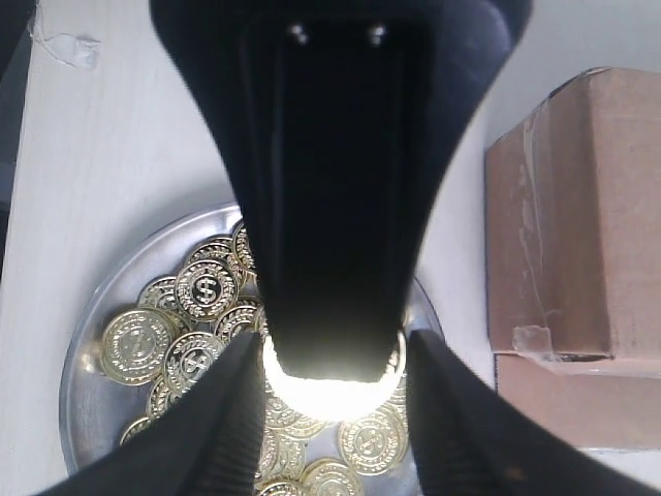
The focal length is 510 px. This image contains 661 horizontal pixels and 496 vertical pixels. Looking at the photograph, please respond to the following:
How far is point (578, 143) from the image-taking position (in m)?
0.245

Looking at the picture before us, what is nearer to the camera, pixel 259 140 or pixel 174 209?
pixel 259 140

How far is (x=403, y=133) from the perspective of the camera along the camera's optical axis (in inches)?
2.95

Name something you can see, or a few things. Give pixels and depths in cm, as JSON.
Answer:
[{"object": "plate", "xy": [89, 352], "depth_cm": 26.1}, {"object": "brown box", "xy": [578, 206], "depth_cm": 24.0}]

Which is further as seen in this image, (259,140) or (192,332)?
(192,332)

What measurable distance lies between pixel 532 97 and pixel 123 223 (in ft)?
0.904

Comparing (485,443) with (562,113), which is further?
(562,113)

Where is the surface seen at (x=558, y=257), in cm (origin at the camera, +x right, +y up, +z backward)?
(11.2, -1.5, -25.0)

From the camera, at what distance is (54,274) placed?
275 millimetres

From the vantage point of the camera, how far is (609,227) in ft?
0.748

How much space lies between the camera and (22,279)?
0.890 ft

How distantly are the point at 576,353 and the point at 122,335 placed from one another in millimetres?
221

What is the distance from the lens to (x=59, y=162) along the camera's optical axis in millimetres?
287

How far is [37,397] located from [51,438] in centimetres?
2.2

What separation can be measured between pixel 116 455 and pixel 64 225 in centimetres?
24.1

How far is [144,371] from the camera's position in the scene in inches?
10.39

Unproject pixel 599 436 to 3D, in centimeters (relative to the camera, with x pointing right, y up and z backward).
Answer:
(16.5, -12.7, -31.3)

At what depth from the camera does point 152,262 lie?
0.278 m
